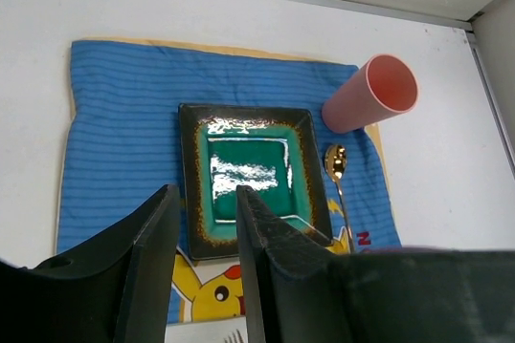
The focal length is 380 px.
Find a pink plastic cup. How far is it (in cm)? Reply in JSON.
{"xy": [370, 94], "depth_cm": 48.1}
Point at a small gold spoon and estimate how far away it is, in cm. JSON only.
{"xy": [334, 162], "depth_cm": 56.8}
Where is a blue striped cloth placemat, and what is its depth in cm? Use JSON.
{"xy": [123, 127], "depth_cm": 49.0}
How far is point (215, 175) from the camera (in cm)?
50.6
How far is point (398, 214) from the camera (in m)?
0.588
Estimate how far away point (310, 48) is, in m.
0.641
